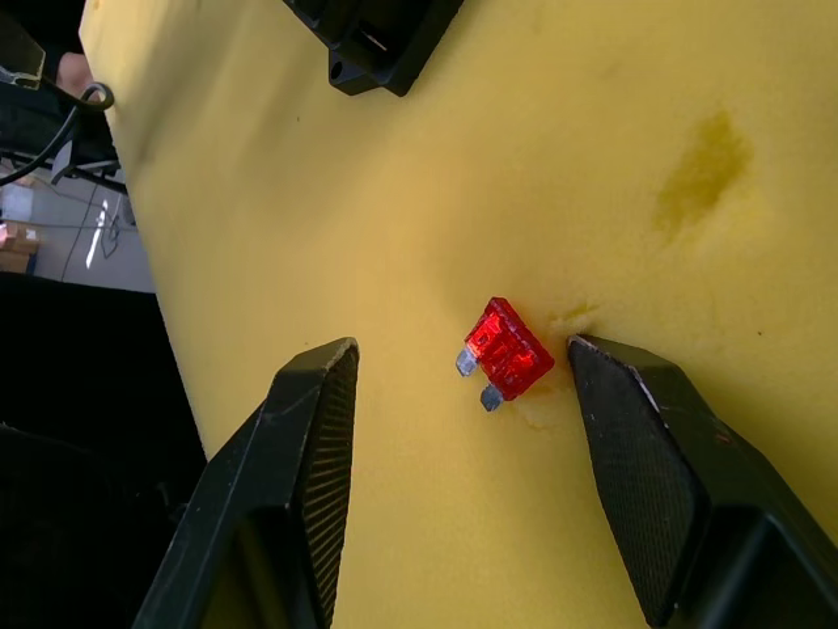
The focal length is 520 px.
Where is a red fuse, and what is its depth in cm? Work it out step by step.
Position in the image: (507, 349)
Edges: (474, 326), (525, 391)
Size in pixels = √((525 - 474)² + (391 - 326)²) = 83 px
Physical size ≈ 1.7 cm
Depth = focal length × physical size / size in pixels = 520 × 1.7 / 83 = 10.7 cm
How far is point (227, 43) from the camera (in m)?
0.238
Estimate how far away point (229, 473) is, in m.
0.064
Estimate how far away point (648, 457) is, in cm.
7.1
